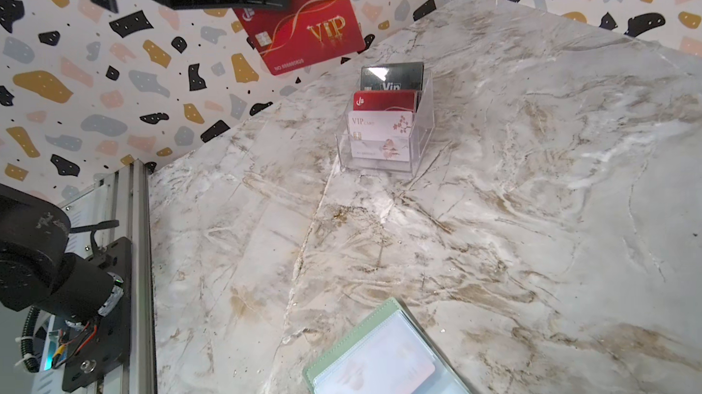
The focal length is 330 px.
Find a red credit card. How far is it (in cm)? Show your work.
Pixel: (303, 20)
Edges: (247, 40), (351, 3)
Apparent size = sqrt((351 - 247)**2 + (40 - 3)**2) = 110 px
Actual size ~ 8.4 cm
Distance from the camera = focal length * actual size / apparent size = 330 * 8.4 / 110 = 25.2 cm
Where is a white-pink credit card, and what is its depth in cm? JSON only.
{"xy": [374, 372], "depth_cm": 26.6}
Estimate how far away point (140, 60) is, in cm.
53.4
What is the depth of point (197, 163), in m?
0.55
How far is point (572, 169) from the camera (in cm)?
34.2
